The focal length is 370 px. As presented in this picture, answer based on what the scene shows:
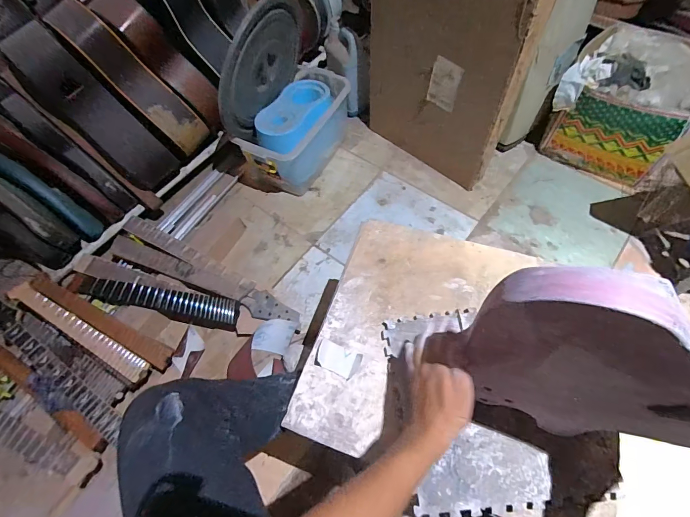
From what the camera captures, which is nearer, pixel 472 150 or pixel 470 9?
pixel 470 9

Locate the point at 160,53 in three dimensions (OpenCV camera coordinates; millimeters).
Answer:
(-550, -610, 1093)

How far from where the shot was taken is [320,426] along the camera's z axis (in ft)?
1.978

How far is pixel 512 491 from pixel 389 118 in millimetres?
1167

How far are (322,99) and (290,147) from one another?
0.222 metres

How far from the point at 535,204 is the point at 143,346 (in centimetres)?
127.3

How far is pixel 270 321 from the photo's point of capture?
1.044 meters

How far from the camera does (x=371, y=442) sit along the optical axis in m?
0.591

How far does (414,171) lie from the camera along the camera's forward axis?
1333 millimetres

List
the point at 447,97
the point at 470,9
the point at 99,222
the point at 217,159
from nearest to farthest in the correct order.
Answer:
the point at 470,9, the point at 447,97, the point at 99,222, the point at 217,159

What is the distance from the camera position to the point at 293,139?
3.840 feet

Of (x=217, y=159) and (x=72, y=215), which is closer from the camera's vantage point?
(x=72, y=215)

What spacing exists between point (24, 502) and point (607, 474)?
128.1 cm

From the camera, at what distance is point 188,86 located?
119.0cm

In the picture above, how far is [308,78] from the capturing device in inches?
52.59

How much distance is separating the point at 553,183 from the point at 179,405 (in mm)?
1296

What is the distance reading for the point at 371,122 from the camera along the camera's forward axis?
1402mm

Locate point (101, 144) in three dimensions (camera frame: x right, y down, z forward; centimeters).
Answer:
(-72.3, -34.1, 109.1)

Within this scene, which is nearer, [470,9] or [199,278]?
[470,9]

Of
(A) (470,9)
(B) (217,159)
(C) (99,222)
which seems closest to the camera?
(A) (470,9)

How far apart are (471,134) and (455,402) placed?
88.3 cm

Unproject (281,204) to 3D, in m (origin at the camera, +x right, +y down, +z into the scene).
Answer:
(-0.228, -0.196, 1.325)

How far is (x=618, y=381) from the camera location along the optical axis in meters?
0.361
